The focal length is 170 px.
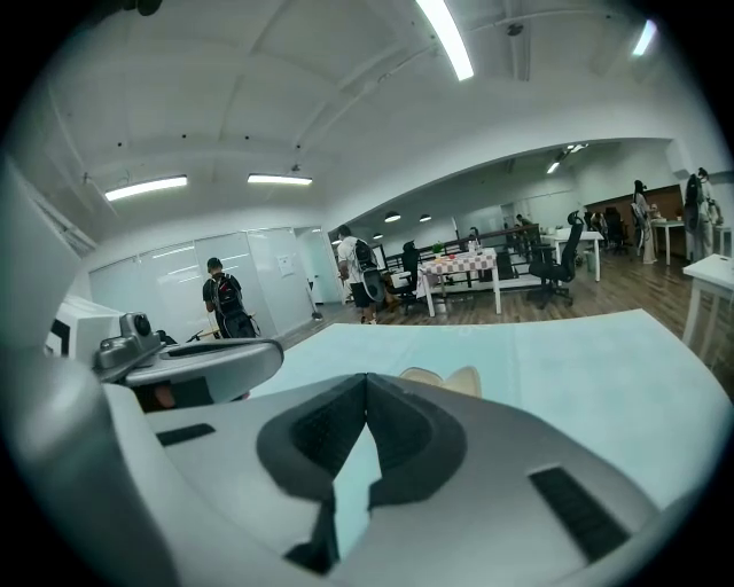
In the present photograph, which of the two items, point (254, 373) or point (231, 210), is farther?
point (231, 210)

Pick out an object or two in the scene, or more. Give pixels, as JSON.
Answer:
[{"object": "case", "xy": [442, 378]}]

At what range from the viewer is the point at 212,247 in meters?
2.568

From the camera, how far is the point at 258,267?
3.230 m

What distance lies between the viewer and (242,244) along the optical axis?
3001 millimetres

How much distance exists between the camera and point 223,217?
270.5cm

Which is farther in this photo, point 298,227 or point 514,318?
point 298,227

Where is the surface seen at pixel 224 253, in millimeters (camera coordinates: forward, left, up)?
(2731, 2744, 715)

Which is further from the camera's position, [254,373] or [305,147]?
[305,147]

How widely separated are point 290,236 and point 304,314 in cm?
187.5

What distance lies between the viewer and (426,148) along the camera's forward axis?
8.058 ft

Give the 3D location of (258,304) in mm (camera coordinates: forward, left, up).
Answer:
(3171, 2203, -269)

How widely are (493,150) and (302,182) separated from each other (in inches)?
128.94

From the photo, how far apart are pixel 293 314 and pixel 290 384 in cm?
359.0

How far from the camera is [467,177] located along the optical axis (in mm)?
3735

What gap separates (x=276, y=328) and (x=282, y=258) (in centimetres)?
154.5

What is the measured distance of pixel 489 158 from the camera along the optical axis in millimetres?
1959

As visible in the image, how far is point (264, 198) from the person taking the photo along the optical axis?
330.6 cm
